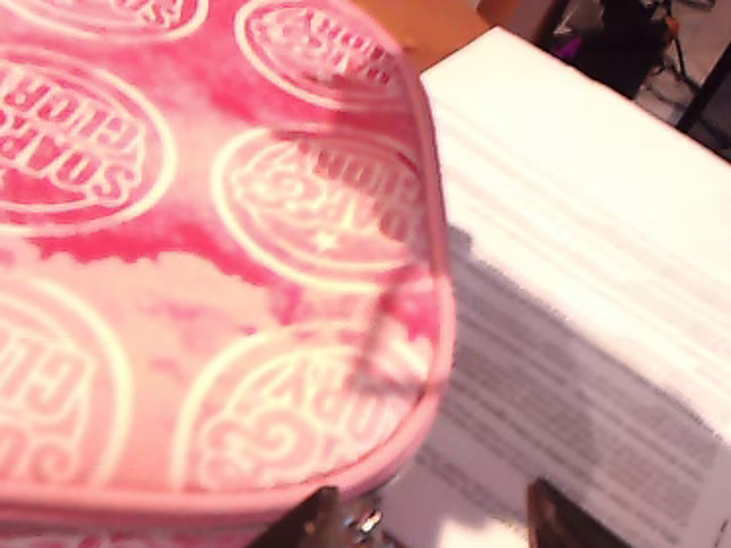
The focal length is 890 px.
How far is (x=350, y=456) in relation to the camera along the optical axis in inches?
5.78

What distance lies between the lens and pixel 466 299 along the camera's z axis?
327 millimetres

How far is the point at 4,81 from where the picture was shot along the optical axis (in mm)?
184

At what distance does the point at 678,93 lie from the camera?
118.4 cm

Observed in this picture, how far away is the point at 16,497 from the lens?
0.425ft

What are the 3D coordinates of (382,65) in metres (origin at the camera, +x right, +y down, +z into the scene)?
(0.004, -0.054, 0.232)

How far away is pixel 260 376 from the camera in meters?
0.151

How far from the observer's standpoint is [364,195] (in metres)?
0.191

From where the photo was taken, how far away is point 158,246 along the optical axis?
0.536 ft

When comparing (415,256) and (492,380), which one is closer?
(415,256)

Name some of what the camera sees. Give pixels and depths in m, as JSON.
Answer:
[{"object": "bag", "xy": [57, 228], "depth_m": 0.160}, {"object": "printed sheet", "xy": [625, 287], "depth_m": 0.358}]

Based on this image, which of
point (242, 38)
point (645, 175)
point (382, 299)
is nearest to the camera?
point (382, 299)

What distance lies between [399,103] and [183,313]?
91 mm

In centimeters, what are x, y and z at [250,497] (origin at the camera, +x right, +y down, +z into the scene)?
(-1.8, 3.5, 13.9)

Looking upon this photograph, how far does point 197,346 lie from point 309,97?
0.272 ft

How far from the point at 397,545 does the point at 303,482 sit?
0.116m

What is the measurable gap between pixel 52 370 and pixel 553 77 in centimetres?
37.4

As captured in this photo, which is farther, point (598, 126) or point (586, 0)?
point (586, 0)
